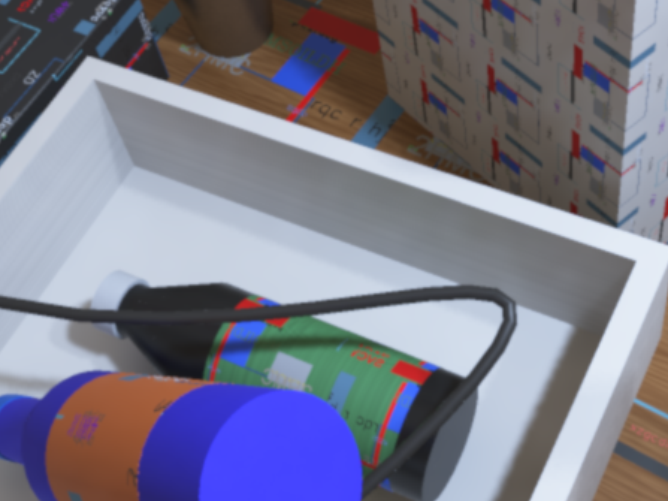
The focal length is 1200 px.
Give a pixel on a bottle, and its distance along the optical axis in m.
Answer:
(305,362), 0.503 m

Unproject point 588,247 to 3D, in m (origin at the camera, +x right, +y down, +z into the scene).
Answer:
(0.105, -0.001, 0.497)

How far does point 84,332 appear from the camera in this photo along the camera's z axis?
23.39 inches

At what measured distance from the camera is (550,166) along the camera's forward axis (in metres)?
0.54

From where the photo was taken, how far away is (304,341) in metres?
0.51

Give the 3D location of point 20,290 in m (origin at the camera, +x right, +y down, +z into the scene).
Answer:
(-0.155, 0.020, 0.593)

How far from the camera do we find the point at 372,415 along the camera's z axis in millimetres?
488

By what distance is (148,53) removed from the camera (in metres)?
0.66

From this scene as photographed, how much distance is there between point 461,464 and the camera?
528 millimetres

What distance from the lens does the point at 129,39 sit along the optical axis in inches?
25.05

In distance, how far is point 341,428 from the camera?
1.261 feet
